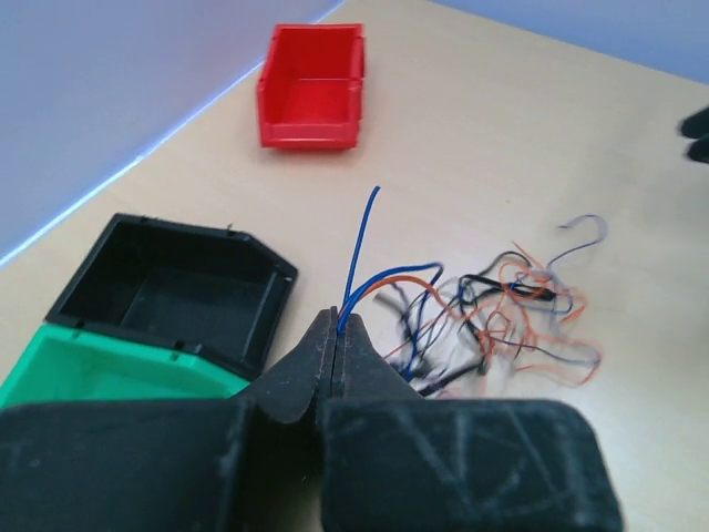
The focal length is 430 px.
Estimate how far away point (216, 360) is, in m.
0.34
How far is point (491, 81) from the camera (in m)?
0.62
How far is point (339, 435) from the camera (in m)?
0.03
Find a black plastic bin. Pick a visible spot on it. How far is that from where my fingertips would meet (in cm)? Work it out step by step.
Where the fingertips would meet: pixel (340, 319), depth ~ 14.9 cm
Black plastic bin: pixel (203, 293), depth ~ 45.0 cm
Forward = object depth - fingertip depth = 45.0 - 14.9 = 30.1 cm
Right of the fingertips ~ -15.5 cm
Down from the fingertips ~ 0.6 cm
Total distance = sqrt(forward**2 + right**2 + down**2) = sqrt(30.1**2 + (-15.5)**2 + 0.6**2) = 33.9 cm
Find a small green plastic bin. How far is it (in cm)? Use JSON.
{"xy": [68, 365], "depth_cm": 37.3}
